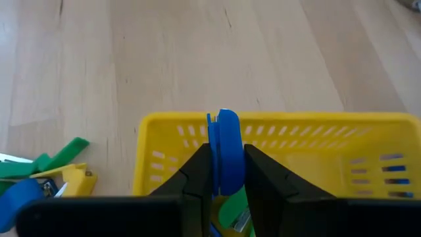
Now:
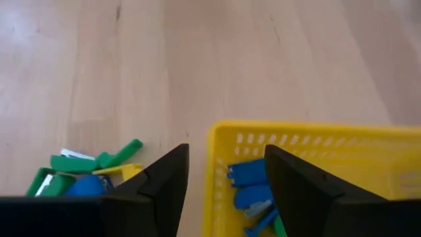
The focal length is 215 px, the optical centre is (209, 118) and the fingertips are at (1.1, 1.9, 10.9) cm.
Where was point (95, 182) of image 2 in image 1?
[33, 187]
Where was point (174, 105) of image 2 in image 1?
[121, 100]
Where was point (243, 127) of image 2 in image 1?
[180, 119]
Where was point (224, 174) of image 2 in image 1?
[170, 168]
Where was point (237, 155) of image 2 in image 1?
[187, 148]
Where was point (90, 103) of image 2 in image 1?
[32, 103]
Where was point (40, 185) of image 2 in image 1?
out of view
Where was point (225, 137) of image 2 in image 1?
[163, 130]
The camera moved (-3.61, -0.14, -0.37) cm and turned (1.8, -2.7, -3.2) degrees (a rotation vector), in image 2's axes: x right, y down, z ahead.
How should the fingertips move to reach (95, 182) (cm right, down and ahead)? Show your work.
Match in image 1: (33, 187)
Lens distortion: small
Corrected for the turn = (33, 187) rotated by (-1.8, 2.7, 3.2) degrees = (44, 182)
Shift in x = 44 − 95 = -51 px
Pixels from centre = 44 − 209 = -165 px
Depth = (focal length × move right − pixels from centre × move ahead) ÷ shift = (215 × (-3.61) − (-165) × (-0.37)) ÷ (-51) = (-776.15 − 61.05) ÷ (-51) = -837.2 ÷ (-51) = 16.4 cm
Right of the camera = (x − centre x) × depth ÷ focal length = (95 − 209) × 16.4 ÷ 215 = -8.7 cm
Down from the camera = (y − centre y) × depth ÷ focal length = (182 − 118) × 16.4 ÷ 215 = 4.9 cm
From the fingertips = (right, down, depth) − fingertips = (-8.7, 4.9, 16.4) − (1.1, 1.9, 10.9) = (-9.8, 3.0, 5.5) cm
Between the fingers? no
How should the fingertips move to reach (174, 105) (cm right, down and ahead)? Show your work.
Match in image 1: (121, 100)
Lens distortion: small
Corrected for the turn = (121, 100) rotated by (-1.8, 2.7, 3.2) degrees = (134, 103)
Shift in x = 134 − 174 = -40 px
Pixels from centre = 134 − 209 = -75 px
Depth = (focal length × move right − pixels from centre × move ahead) ÷ shift = (215 × (-3.61) − (-75) × (-0.37)) ÷ (-40) = (-776.15 − 27.75) ÷ (-40) = -803.9 ÷ (-40) = 20.1 cm
Right of the camera = (x − centre x) × depth ÷ focal length = (174 − 209) × 20.1 ÷ 215 = -3.3 cm
Down from the camera = (y − centre y) × depth ÷ focal length = (105 − 118) × 20.1 ÷ 215 = -1.2 cm
From the fingertips = (right, down, depth) − fingertips = (-3.3, -1.2, 20.1) − (1.1, 1.9, 10.9) = (-4.4, -3.1, 9.2) cm
Between the fingers? no
